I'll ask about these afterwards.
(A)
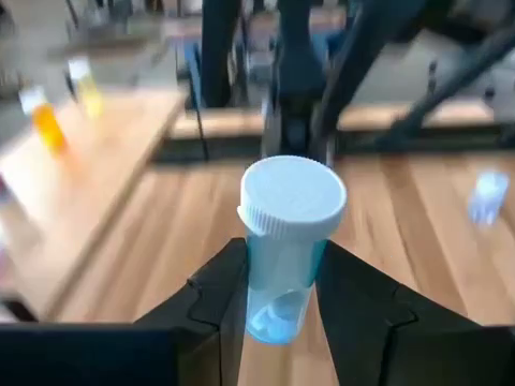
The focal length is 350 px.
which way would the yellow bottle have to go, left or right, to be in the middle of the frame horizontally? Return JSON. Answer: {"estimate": "right"}
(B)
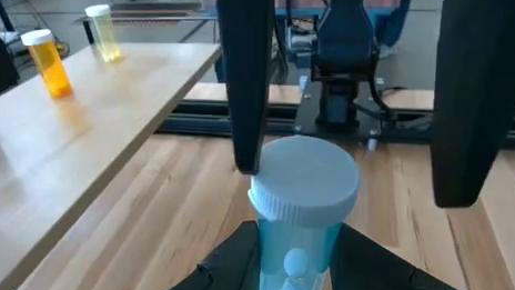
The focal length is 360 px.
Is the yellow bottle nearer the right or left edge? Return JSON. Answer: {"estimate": "left"}
